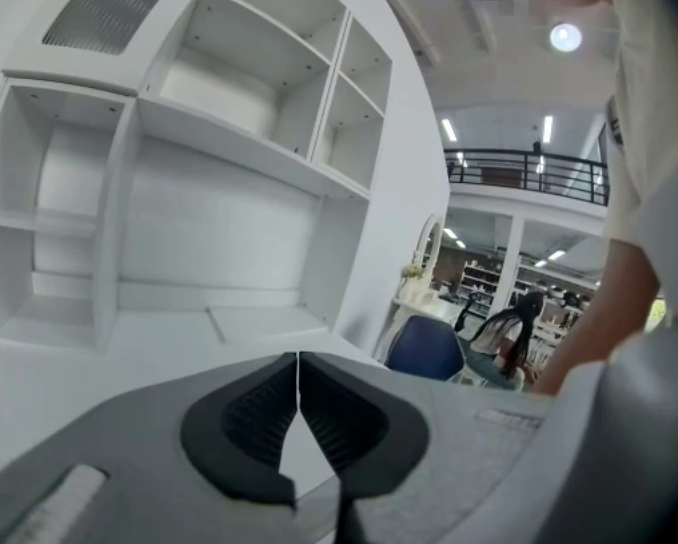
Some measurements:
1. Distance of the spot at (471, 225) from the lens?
roughly 562.0 cm
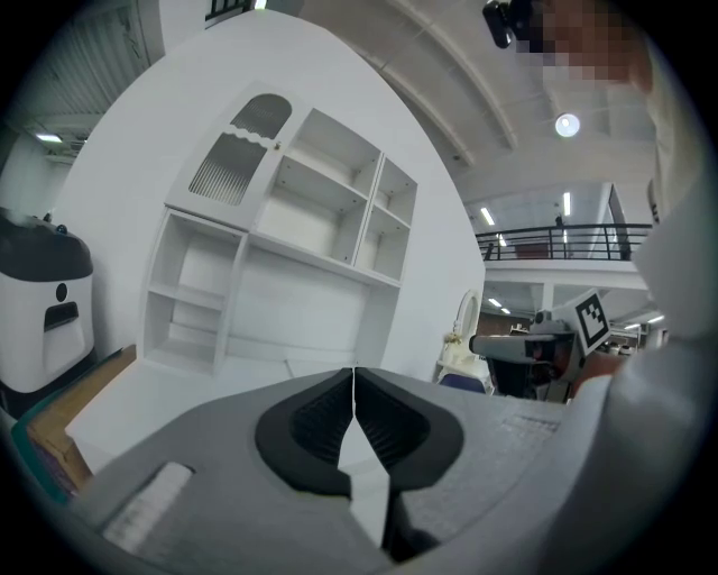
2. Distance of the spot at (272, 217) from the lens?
roughly 71.8 cm
